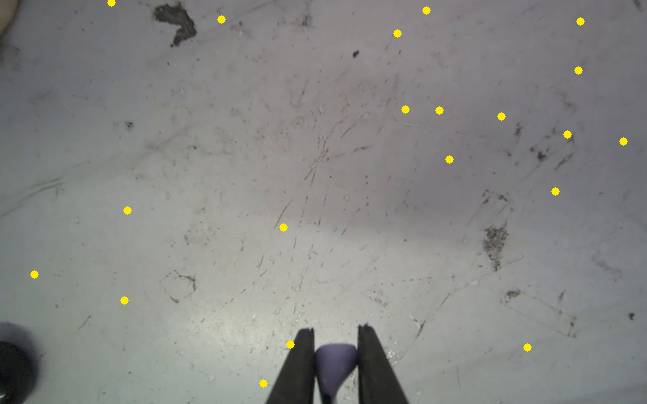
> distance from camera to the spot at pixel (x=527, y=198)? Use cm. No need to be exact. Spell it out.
sixteen centimetres
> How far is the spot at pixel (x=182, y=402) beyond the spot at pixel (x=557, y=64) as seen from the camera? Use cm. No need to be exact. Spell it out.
three centimetres
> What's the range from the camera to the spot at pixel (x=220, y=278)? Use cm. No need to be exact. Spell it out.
eighteen centimetres
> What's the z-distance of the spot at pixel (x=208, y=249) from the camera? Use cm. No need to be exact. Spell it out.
eighteen centimetres
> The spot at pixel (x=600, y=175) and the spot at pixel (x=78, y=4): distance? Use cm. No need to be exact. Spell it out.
thirty-seven centimetres
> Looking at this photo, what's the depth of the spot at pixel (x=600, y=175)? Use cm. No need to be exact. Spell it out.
sixteen centimetres
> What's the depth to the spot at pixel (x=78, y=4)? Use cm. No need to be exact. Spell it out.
eighteen centimetres
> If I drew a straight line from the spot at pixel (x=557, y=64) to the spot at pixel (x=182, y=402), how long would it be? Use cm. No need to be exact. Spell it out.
thirty-three centimetres
